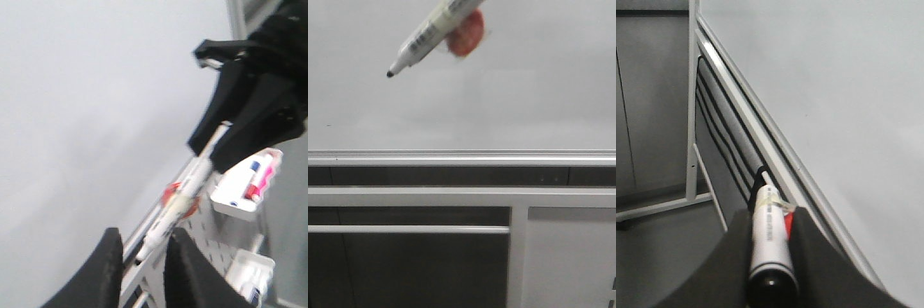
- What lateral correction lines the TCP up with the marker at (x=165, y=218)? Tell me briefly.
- From here, 17 millimetres to the right.
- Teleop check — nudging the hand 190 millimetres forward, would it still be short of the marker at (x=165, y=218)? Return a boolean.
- false
